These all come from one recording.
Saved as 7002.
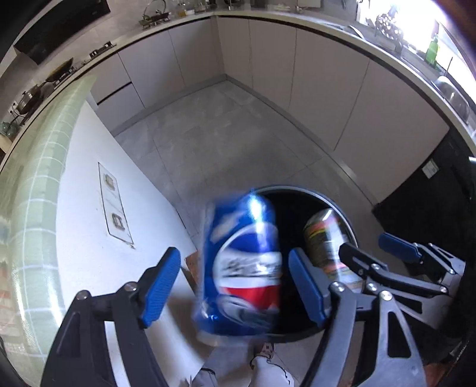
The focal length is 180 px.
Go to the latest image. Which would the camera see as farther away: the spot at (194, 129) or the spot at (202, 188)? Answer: The spot at (194, 129)
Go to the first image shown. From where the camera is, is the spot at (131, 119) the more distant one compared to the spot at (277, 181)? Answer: Yes
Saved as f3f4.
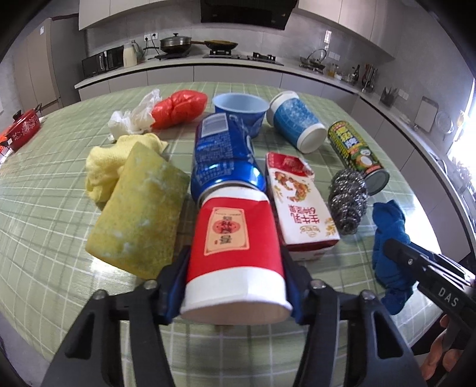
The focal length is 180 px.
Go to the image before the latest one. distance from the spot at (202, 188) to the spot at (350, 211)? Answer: 92.3 cm
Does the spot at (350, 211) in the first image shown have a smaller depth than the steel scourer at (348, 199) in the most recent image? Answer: No
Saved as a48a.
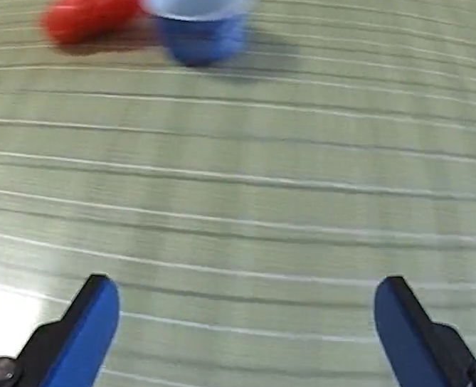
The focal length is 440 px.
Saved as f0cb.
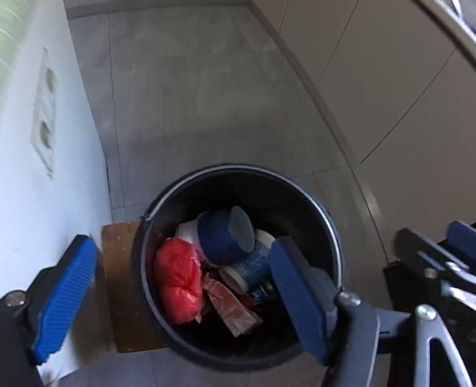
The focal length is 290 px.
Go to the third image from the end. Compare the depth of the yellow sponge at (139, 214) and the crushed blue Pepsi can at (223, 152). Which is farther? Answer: The crushed blue Pepsi can
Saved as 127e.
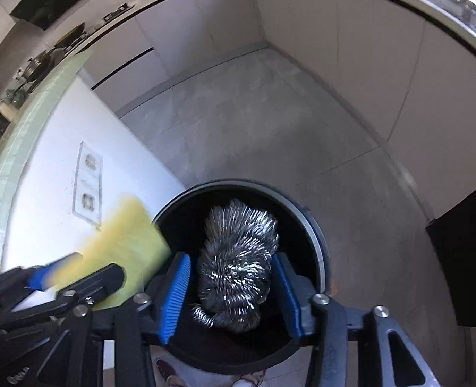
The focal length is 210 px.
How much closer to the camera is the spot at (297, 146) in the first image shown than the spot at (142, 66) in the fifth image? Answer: 20.6 cm
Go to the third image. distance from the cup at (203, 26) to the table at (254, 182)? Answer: 13.1 cm
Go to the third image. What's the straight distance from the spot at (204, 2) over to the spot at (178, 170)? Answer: 16.7 cm
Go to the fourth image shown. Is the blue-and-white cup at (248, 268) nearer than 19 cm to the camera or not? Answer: No
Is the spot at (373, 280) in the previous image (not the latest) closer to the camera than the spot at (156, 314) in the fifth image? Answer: No
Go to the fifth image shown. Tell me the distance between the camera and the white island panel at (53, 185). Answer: 26.3 cm
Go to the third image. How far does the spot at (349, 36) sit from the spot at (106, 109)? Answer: 23.3 cm
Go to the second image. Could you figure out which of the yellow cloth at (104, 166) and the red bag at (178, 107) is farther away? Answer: The red bag
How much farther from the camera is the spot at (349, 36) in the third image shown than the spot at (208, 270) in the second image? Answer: 30.4 cm
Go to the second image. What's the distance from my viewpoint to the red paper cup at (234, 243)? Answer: 8.8 cm
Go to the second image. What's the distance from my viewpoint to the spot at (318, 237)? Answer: 12.9 cm
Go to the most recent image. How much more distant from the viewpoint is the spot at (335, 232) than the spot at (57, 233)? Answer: 60.7 cm
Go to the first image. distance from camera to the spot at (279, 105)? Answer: 122.0 cm
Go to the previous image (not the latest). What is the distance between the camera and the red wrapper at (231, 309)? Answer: 39.4 cm
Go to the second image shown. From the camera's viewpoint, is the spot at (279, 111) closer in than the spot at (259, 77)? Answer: Yes
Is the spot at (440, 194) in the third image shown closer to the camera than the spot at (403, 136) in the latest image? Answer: Yes
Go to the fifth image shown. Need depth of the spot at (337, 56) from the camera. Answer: 85.1 cm
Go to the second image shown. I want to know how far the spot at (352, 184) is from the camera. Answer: 16.6 cm
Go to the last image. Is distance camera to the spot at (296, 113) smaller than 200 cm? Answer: Yes
